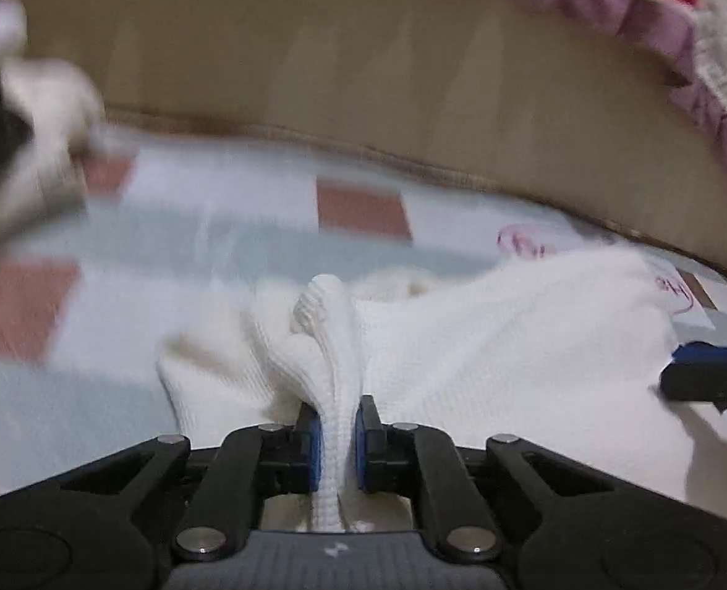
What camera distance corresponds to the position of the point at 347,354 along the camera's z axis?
0.520ft

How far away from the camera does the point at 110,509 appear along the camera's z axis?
0.061 metres

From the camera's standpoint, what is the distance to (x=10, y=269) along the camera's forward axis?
0.203 m

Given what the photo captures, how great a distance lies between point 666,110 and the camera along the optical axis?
1.257 ft

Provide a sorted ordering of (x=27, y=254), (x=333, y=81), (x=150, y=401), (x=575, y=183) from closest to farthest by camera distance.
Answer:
(x=150, y=401)
(x=27, y=254)
(x=333, y=81)
(x=575, y=183)

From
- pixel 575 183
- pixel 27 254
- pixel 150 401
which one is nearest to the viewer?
pixel 150 401

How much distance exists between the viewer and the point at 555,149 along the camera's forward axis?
0.420m

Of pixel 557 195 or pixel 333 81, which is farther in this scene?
pixel 557 195

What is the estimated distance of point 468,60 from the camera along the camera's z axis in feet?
1.172

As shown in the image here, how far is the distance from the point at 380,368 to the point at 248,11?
311 mm

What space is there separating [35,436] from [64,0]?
0.357 m

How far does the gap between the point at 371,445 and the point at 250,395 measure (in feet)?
0.213

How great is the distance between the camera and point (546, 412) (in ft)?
0.561

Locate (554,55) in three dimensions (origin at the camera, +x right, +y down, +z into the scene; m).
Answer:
(0.176, -0.215, 0.352)

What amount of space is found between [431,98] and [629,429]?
31.5cm

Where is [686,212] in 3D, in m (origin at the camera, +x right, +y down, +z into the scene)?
(0.412, -0.105, 0.477)

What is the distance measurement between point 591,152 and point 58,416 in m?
0.491

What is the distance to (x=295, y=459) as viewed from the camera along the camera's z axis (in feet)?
0.329

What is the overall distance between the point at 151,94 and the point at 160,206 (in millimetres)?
152

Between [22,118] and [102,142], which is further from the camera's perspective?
[102,142]

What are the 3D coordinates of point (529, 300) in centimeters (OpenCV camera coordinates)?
(7.2, 0.2, 19.2)

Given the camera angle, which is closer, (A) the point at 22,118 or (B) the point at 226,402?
(B) the point at 226,402

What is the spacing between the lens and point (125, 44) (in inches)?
12.43
